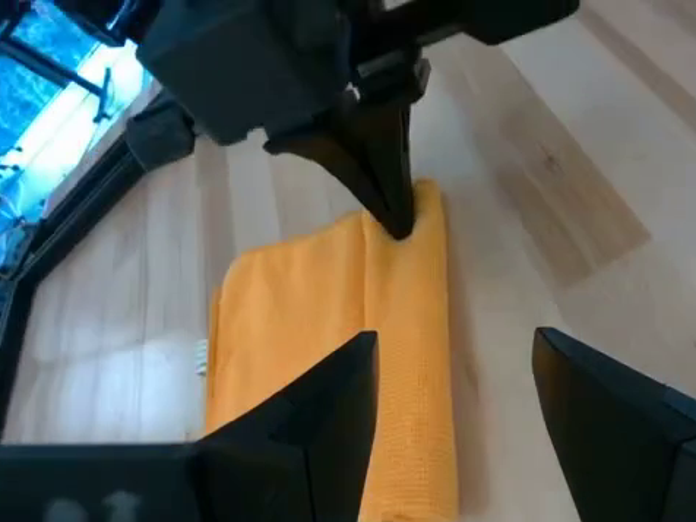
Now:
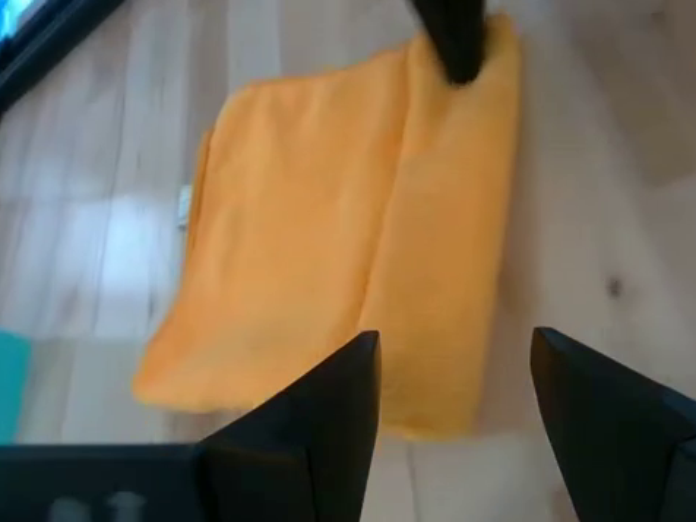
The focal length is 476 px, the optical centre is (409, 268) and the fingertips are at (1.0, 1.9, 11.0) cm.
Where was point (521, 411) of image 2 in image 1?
[497, 489]
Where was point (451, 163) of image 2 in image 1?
[401, 303]
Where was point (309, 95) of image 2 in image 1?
[292, 257]
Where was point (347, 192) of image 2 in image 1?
[329, 333]
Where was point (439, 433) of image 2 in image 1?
out of view
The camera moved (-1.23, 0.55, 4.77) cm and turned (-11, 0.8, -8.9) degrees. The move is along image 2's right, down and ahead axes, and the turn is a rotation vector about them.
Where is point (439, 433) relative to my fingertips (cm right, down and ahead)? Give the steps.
In image 1: out of view, so can't triangulate
Estimated depth ≈ 14.4 cm
Right of the camera = (x − centre x) × depth / focal length = (439 − 409) × 14.4 / 476 = 0.9 cm
Down from the camera = (y − centre y) × depth / focal length = (433 − 268) × 14.4 / 476 = 5.0 cm
Offset = (right, down, depth) − fingertips = (0.9, 5.0, 14.4) − (1.0, 1.9, 11.0) = (-0.1, 3.1, 3.4) cm
Would the fingertips close on that exact spot? no
